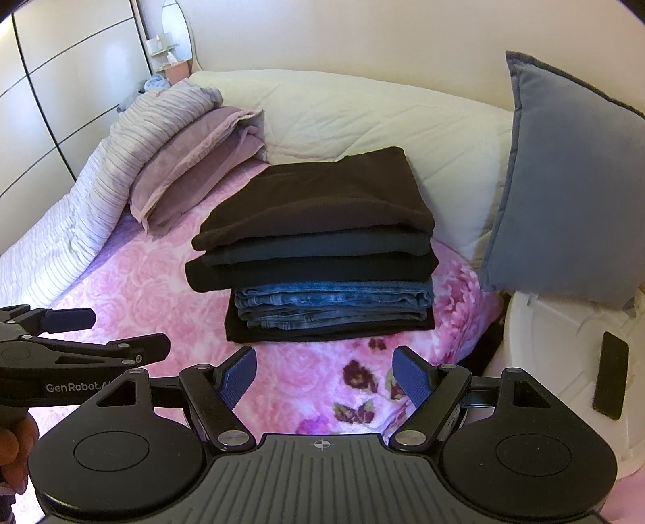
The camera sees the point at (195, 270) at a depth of 43 cm.
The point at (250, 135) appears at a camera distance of 85 cm.
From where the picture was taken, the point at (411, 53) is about 58 cm away.
